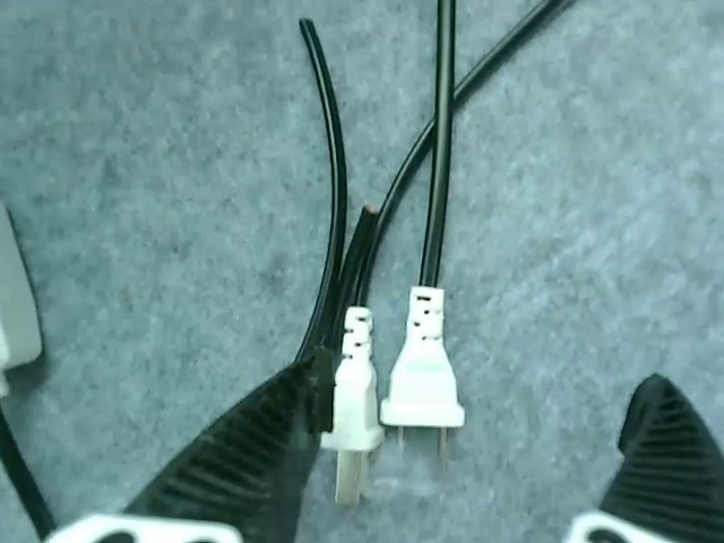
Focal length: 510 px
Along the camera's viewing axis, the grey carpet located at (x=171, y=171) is 15.5 centimetres out.
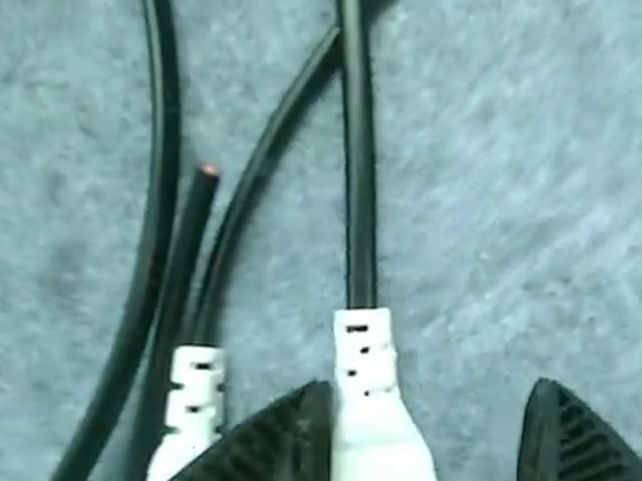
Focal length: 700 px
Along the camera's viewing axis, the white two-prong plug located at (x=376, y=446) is 11.0 centimetres out.
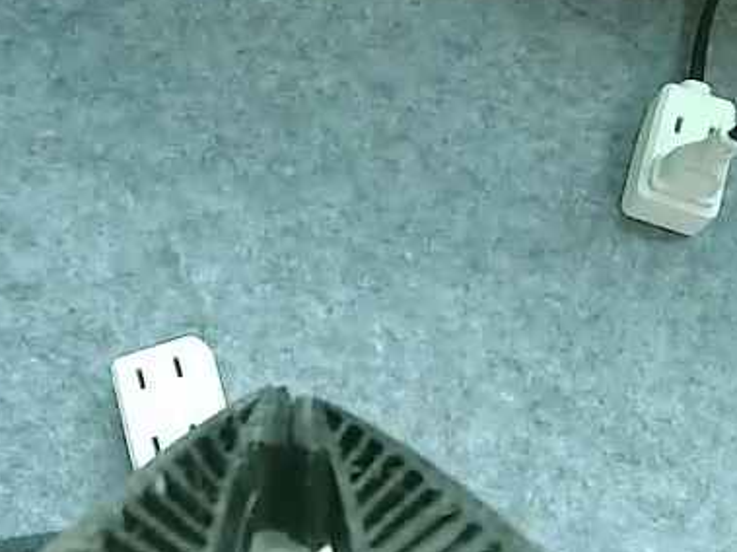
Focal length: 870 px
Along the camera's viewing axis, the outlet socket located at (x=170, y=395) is 24.6 centimetres out.
